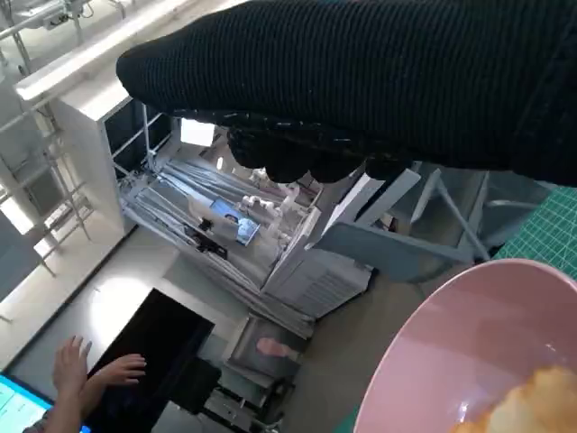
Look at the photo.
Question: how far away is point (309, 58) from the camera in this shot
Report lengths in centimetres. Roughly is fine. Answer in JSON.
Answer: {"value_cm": 8}

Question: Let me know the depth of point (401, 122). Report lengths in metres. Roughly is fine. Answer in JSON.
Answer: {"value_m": 0.07}

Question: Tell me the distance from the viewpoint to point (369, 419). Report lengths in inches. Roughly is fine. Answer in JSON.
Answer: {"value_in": 10}

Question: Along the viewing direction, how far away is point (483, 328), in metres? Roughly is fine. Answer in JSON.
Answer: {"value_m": 0.24}

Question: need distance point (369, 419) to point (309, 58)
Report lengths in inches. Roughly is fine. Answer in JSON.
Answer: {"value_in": 10}

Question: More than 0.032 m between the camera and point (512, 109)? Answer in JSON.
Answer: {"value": true}

